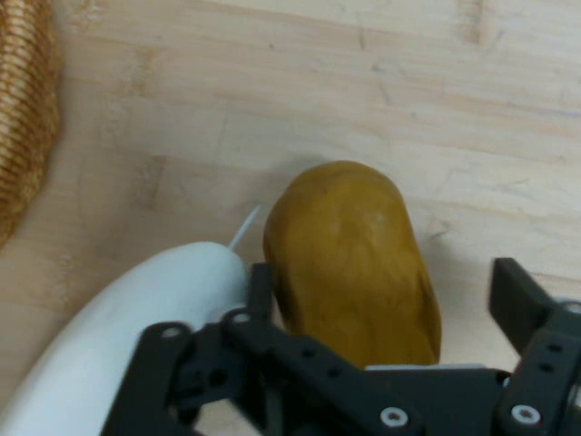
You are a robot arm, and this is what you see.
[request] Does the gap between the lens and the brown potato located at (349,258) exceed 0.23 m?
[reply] no
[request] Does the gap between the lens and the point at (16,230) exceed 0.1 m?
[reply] yes
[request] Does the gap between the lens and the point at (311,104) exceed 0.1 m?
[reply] yes
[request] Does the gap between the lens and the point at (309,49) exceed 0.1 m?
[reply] yes
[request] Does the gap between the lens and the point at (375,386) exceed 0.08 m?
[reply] yes
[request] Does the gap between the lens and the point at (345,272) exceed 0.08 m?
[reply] yes
